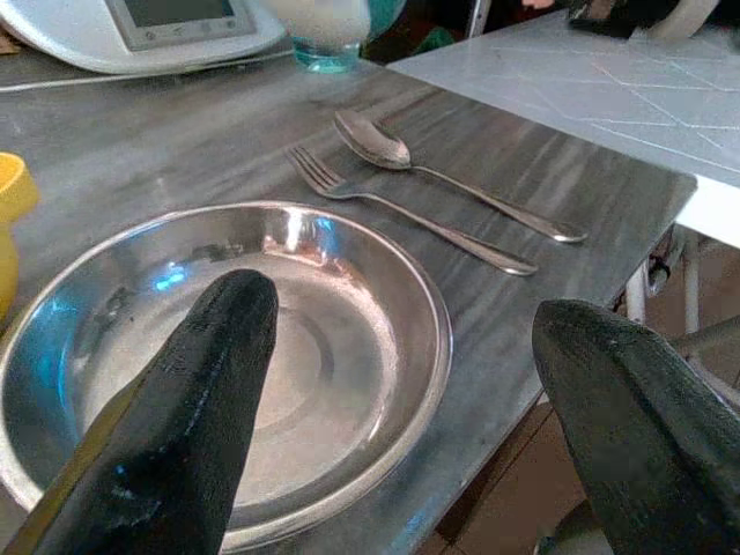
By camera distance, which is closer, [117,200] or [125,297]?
[125,297]

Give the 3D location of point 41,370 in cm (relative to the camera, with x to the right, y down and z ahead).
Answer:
(-11.8, 3.4, 16.6)

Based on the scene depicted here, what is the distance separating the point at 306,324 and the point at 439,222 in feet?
0.39

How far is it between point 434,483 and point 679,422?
4.86 inches

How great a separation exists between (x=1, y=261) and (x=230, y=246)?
9.0 cm

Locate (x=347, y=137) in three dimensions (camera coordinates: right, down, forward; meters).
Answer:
(-0.018, -0.101, 0.343)

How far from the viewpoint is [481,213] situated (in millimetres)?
303

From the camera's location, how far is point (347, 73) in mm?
486

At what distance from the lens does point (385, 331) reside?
0.21m

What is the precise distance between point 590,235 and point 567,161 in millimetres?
101

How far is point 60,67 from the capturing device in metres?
0.43

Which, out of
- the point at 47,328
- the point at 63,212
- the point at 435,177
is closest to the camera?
the point at 47,328

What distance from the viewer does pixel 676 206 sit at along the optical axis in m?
0.33

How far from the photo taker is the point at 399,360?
0.20 m

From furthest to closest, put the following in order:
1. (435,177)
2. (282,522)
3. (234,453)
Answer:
(435,177) → (282,522) → (234,453)

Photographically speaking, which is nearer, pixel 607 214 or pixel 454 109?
pixel 607 214

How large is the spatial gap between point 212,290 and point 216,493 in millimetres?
35

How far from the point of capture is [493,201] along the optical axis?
1.012ft

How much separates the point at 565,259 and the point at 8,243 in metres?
0.27

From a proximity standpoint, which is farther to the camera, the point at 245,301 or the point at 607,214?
the point at 607,214

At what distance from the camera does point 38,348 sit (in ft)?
0.56

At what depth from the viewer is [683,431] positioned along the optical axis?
0.06 metres

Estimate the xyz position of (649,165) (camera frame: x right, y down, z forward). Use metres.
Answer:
(0.222, -0.087, 0.372)
